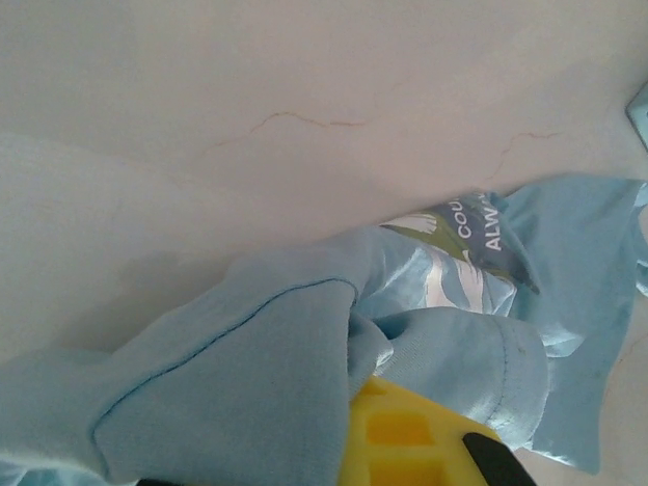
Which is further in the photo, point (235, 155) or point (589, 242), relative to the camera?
point (589, 242)

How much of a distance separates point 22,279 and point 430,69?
13.26 inches

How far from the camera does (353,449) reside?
0.198ft

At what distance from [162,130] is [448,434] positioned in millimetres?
257

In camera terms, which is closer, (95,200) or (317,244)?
(95,200)

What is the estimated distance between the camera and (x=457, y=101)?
360 millimetres

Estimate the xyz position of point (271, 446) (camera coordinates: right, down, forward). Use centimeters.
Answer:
(-0.8, 3.1, 6.2)

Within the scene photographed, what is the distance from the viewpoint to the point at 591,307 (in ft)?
1.337

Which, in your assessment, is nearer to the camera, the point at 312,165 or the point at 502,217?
the point at 312,165

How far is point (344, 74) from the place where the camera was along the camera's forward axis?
1.042 ft

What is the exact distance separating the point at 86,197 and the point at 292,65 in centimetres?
16.8

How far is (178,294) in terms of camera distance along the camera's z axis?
262 millimetres

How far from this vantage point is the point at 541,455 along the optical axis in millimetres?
375

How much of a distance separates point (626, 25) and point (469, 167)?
306 mm

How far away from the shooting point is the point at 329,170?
308 mm

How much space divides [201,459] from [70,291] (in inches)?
8.80

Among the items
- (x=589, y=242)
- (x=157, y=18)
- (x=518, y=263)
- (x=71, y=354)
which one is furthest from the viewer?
(x=589, y=242)

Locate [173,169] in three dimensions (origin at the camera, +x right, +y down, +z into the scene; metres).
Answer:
(-0.097, -0.048, 0.265)

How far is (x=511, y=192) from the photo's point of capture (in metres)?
0.378

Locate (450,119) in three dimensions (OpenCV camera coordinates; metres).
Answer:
(0.111, -0.108, 0.356)

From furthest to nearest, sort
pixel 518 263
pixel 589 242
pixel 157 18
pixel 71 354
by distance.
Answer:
pixel 589 242 > pixel 518 263 > pixel 157 18 > pixel 71 354

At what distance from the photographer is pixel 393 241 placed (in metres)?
0.265

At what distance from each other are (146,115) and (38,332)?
0.474 ft
